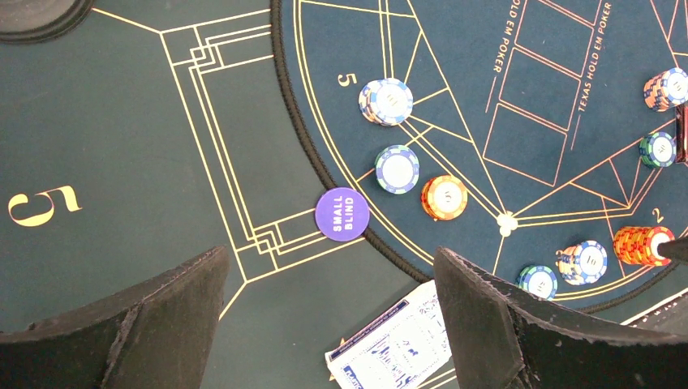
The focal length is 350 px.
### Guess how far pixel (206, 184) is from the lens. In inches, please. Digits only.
11.3

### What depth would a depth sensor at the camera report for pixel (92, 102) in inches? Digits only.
10.6

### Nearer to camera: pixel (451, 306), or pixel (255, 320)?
pixel (451, 306)

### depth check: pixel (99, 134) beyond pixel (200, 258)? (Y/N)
Y.

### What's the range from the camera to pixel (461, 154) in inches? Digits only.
13.3

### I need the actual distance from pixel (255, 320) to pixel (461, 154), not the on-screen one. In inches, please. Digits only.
9.5

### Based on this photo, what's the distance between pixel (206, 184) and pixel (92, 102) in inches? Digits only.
4.2

